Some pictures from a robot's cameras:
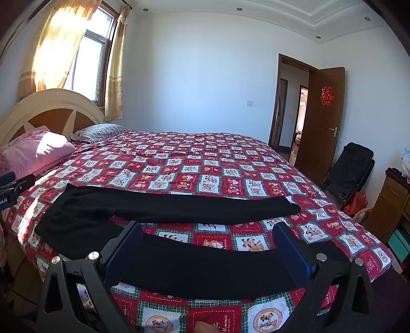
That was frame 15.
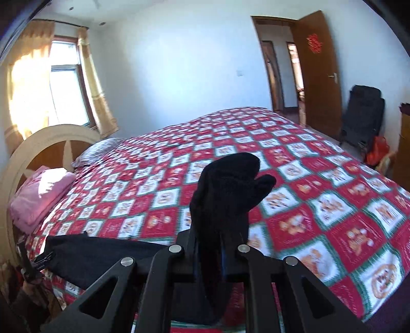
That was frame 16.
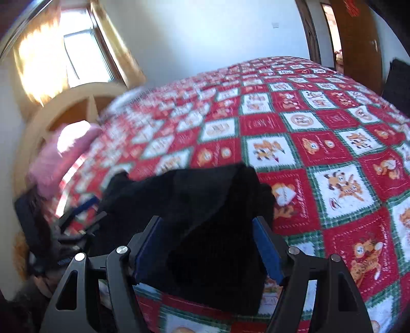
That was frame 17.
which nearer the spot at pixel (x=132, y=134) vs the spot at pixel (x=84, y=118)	The spot at pixel (x=132, y=134).
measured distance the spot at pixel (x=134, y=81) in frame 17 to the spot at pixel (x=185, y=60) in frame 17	829 millimetres.
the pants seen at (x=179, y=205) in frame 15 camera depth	458 millimetres.
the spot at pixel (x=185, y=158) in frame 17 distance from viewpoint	309 millimetres.
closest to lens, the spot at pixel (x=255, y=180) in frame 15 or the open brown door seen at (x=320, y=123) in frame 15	The spot at pixel (x=255, y=180) in frame 15.
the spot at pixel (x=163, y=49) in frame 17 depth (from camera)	1714 millimetres.
